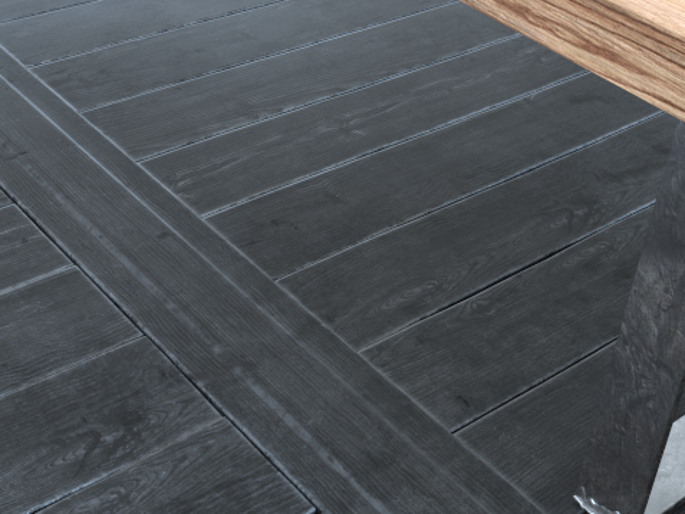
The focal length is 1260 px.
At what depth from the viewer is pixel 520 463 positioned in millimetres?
1561

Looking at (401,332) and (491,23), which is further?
(491,23)

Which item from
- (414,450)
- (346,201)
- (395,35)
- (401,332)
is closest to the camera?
(414,450)

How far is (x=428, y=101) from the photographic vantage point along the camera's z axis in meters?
2.23

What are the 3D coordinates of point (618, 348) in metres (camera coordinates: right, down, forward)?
(0.29, 0.09, 1.39)

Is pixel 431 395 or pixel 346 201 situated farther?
pixel 346 201

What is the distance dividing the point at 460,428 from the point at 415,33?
3.48 feet

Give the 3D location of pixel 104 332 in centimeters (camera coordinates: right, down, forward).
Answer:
(-31, 9, 165)

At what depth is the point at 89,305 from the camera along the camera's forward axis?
1.69 meters

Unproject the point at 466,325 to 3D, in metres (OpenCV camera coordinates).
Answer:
(0.17, 0.09, 1.75)

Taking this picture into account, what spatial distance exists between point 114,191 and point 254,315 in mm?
337

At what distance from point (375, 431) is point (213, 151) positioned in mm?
636

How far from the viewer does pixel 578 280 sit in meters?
1.86

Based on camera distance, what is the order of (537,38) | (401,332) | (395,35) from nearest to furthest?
1. (537,38)
2. (401,332)
3. (395,35)

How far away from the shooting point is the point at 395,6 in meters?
2.54

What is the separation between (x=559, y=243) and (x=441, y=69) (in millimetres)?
537

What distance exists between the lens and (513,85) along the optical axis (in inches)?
91.4

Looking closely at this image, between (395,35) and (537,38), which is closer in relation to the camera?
(537,38)

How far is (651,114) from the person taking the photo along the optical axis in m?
2.29

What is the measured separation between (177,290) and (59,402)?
0.82 feet

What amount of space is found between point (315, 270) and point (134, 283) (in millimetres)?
255

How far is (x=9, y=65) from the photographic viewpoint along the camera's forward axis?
2.16m

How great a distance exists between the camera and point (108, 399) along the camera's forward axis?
61.1 inches
